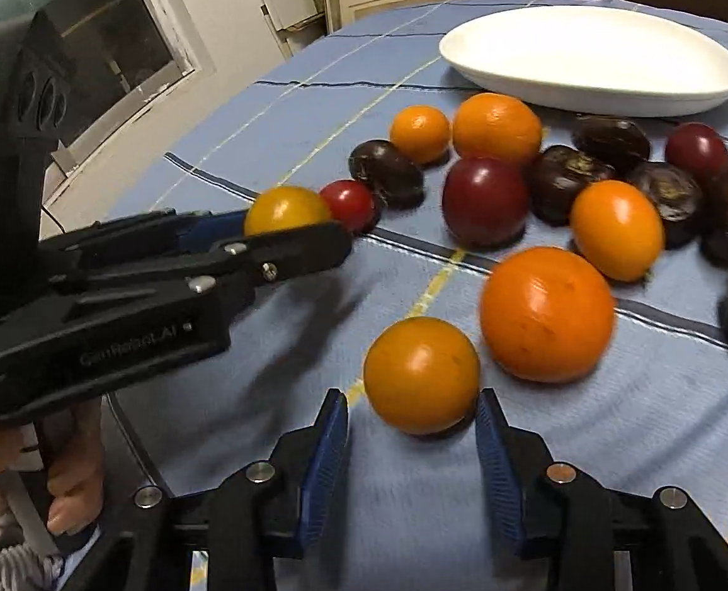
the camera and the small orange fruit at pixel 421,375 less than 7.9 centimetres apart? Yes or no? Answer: no
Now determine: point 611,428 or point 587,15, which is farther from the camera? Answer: point 587,15
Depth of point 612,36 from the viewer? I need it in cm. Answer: 26.0
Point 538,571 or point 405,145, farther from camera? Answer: point 405,145
